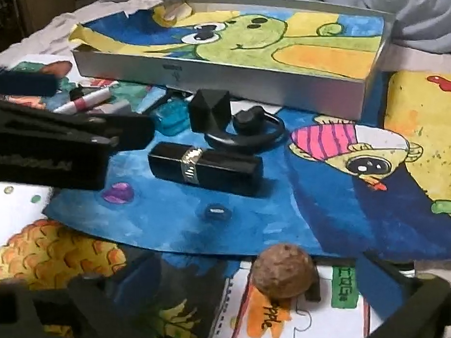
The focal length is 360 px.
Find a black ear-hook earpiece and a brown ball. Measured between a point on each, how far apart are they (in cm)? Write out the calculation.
Black ear-hook earpiece: at (248, 127), depth: about 27.7 cm
Brown ball: at (285, 277), depth: about 15.4 cm
Difference across the image: about 8.4 cm
Depth difference = 27.7 - 15.4 = 12.3 cm
Distance = sqrt(difference across the image^2 + depth difference^2) = sqrt(8.4^2 + 12.3^2) = 14.9 cm
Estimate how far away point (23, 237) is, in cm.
20.1
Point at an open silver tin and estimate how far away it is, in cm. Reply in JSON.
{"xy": [224, 74], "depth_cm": 30.8}
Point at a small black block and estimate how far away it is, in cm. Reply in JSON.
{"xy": [210, 108], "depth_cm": 28.0}
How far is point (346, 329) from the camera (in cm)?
15.4
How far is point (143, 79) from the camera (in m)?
0.36
